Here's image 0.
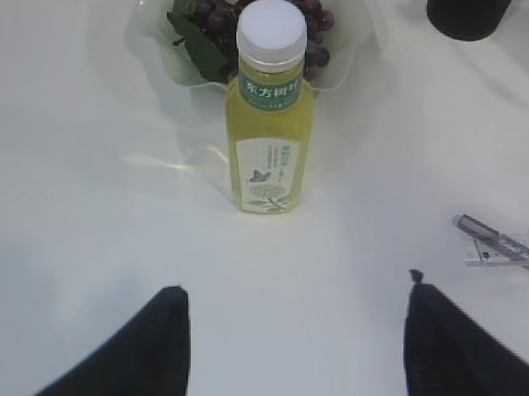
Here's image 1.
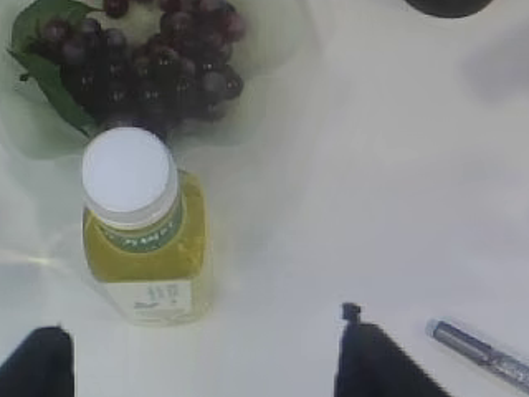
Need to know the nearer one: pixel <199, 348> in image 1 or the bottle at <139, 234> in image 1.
The bottle at <139, 234> in image 1
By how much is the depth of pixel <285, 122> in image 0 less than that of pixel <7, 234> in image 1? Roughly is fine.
18 centimetres
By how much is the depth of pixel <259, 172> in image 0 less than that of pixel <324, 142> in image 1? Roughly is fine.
16 centimetres
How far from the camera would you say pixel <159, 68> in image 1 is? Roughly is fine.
Roughly 50 centimetres
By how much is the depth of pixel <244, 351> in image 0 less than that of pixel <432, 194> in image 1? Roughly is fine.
12 centimetres
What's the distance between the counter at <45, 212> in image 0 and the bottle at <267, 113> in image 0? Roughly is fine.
Roughly 24 centimetres
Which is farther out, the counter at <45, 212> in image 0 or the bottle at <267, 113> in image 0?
The counter
